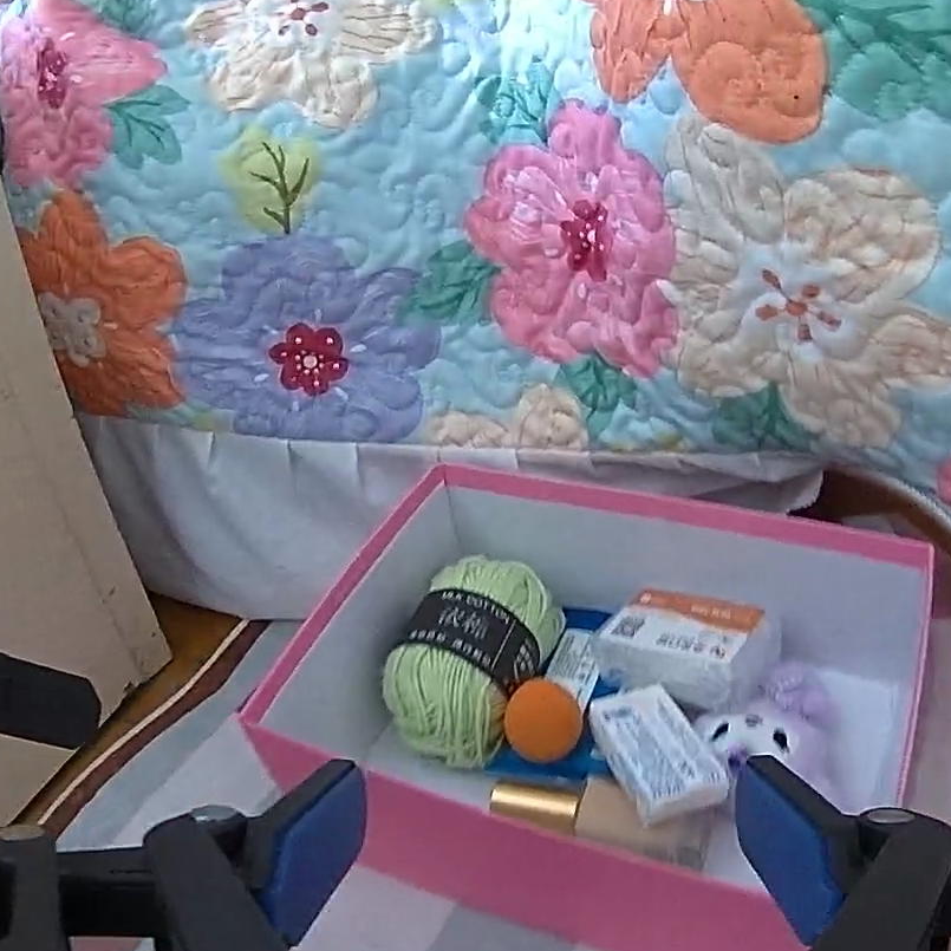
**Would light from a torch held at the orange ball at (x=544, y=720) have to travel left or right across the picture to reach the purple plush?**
Right.

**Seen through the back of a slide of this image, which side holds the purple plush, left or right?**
Left.

